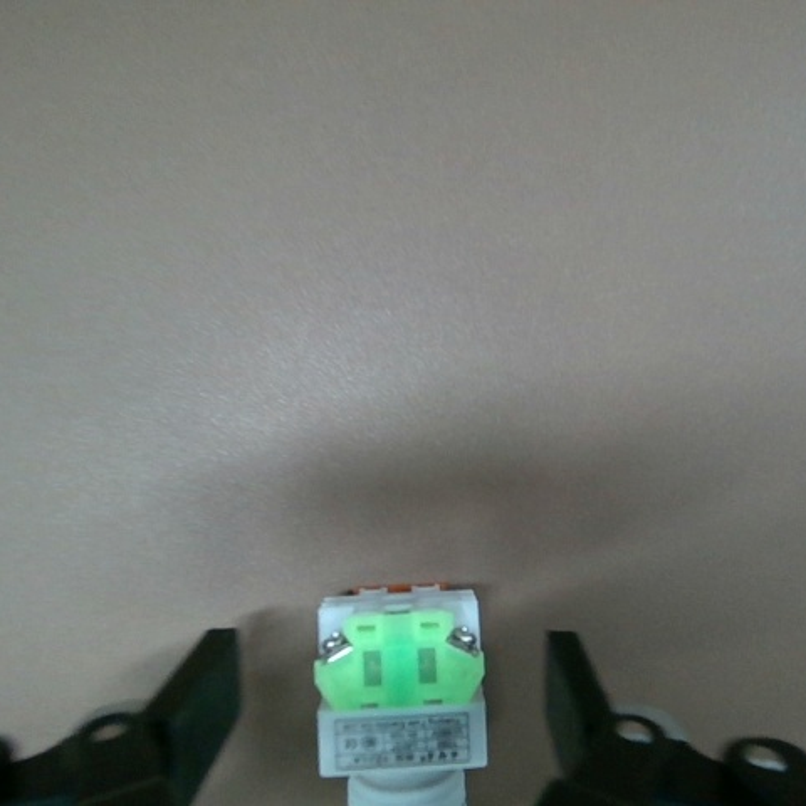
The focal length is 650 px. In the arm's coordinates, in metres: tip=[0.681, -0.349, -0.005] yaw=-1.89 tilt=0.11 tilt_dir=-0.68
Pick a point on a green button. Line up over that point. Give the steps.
Green button: at (398, 680)
Going straight down, the gripper lands at: (392, 656)
Error right in the image: about 0.002 m
Error up in the image: about 0.002 m
Image right, in the arm's axes = (cos(yaw), sin(yaw)) = (cos(-1.89), sin(-1.89)) = (-0.314, -0.949)
Image up, in the arm's axes = (-sin(yaw), cos(yaw)) = (0.949, -0.314)
Move = error right * image right + error up * image up = 0.002 * (-0.314, -0.949) + 0.002 * (0.949, -0.314) = (0.001, -0.003) m
New position = tip + move = (0.681, -0.349) + (0.001, -0.003) = (0.682, -0.352) m
Distance to move = sqrt(0.001^2 + (-0.003)^2) = 0.003 m
Lined up to begin with (within 0.02 m)? 0.003 < 0.02, so yes
